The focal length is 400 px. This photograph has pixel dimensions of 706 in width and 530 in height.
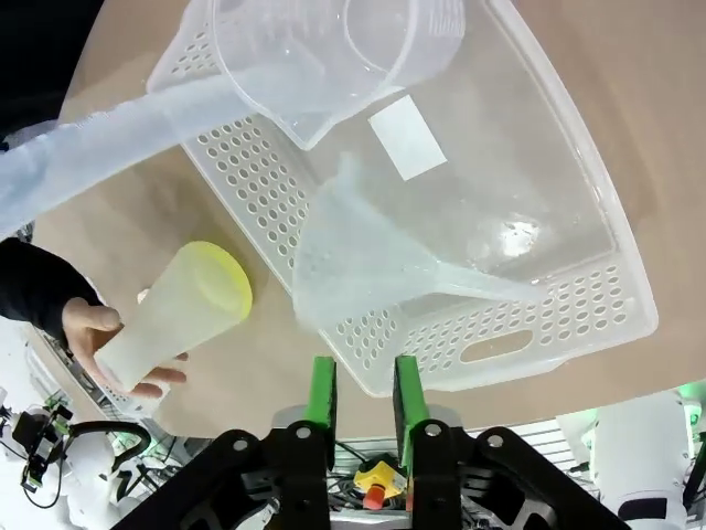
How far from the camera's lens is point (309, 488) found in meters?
0.08

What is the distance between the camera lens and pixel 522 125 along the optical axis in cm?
22.1

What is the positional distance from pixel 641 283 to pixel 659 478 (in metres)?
0.32

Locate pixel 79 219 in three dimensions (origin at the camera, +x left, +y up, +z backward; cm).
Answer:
(43.8, 8.4, -52.5)

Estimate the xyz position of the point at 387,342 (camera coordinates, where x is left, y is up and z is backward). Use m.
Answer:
(-0.026, -0.058, -0.320)

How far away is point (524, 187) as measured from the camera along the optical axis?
241 millimetres

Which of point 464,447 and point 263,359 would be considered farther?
point 263,359

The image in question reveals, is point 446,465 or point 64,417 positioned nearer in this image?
point 446,465

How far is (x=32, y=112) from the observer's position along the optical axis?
1.268 ft

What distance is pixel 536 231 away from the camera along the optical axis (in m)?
0.25

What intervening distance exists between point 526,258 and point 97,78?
0.48 m

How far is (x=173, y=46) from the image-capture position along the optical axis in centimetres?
20.7

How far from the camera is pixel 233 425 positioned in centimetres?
65.1

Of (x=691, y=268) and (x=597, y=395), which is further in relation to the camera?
(x=597, y=395)

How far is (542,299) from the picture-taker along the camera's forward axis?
25.2 centimetres

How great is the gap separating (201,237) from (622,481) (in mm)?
553

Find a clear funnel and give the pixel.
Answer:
(375, 266)

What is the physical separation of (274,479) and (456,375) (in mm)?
185
